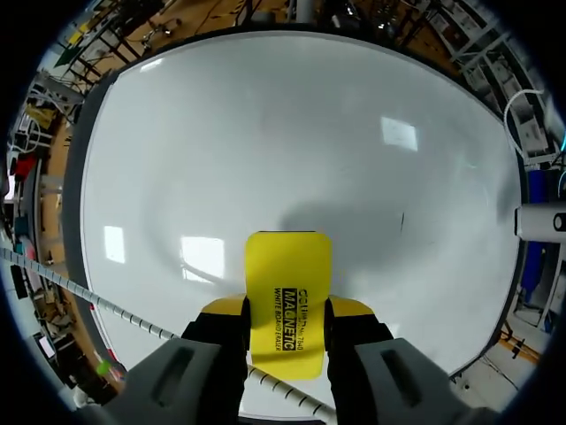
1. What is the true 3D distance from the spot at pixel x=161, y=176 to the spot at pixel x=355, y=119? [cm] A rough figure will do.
I'd say 20 centimetres.
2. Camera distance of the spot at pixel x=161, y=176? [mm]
Somewhere near 159 millimetres.
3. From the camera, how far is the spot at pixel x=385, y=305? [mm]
The spot at pixel x=385, y=305 sits about 160 millimetres away.
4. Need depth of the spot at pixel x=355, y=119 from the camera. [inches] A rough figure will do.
Roughly 6 inches.
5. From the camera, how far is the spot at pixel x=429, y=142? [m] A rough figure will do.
About 0.16 metres.
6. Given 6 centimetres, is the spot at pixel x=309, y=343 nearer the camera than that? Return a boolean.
false
